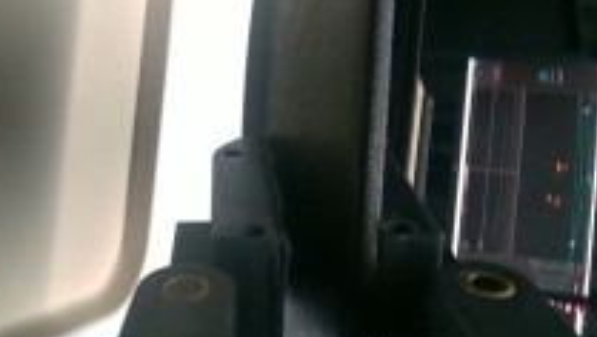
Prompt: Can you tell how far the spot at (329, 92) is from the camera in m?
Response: 0.084m

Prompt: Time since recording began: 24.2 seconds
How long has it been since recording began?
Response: 24.2 seconds

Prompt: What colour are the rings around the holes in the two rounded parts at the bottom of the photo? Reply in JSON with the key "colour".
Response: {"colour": "brass"}

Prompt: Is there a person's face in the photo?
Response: No, there isn't.

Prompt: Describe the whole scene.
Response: Dark mechanical parts with holes in them fill the lower middle of the view, with a dark upright piece rising between them. On the left is a pale, beige surface with a rounded corner beside a very bright white strip. On the right, a dark screen shows thin lines and small coloured marks.

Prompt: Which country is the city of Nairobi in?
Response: Kenya

